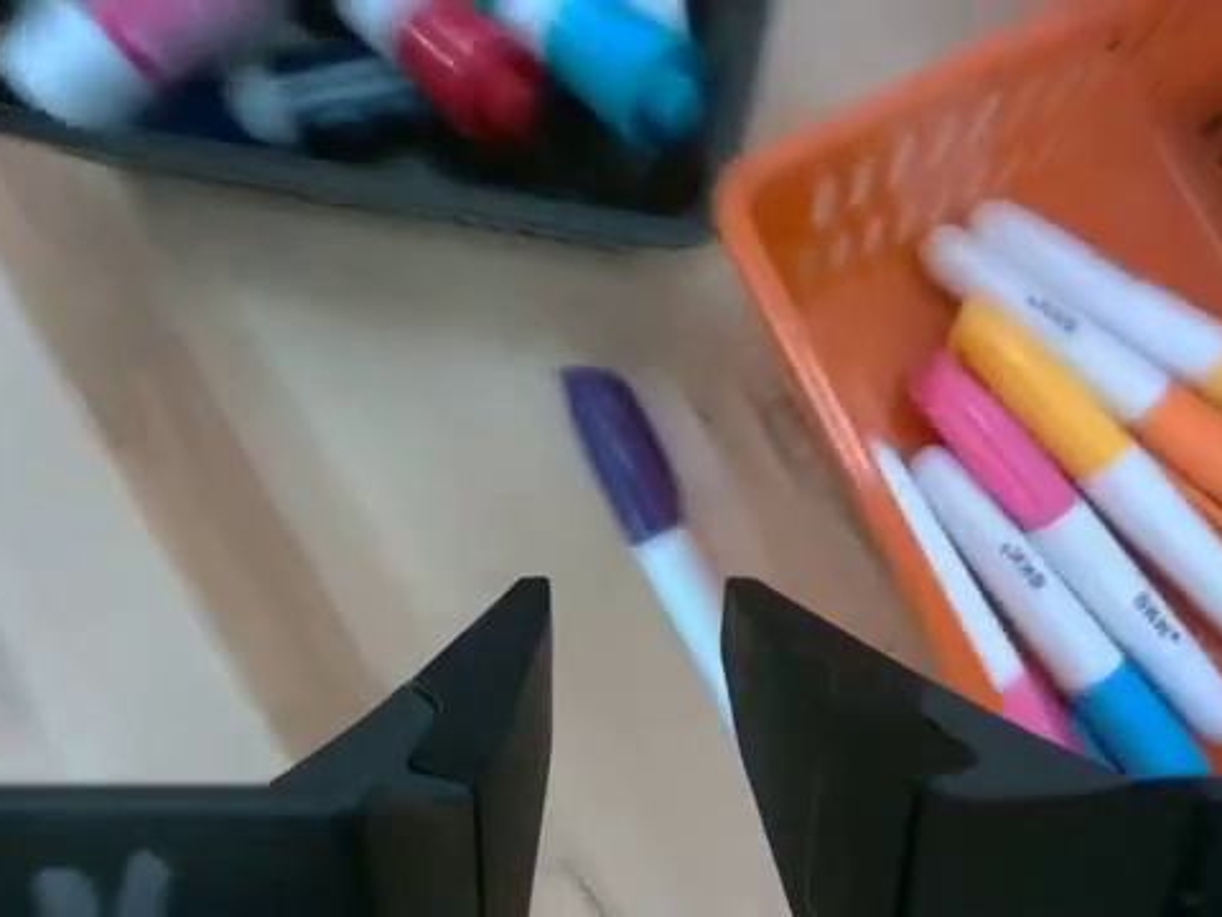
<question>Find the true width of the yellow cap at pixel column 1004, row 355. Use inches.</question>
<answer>0.5 in</answer>
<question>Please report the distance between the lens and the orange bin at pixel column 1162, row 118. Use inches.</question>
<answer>6.3 in</answer>
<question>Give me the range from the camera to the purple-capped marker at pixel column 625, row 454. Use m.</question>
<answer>0.164 m</answer>
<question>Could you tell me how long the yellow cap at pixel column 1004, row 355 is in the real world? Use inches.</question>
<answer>1.5 in</answer>
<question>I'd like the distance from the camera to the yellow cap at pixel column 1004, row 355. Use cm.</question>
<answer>15.2 cm</answer>
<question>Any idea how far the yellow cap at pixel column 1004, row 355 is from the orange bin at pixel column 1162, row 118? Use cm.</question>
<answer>5.9 cm</answer>
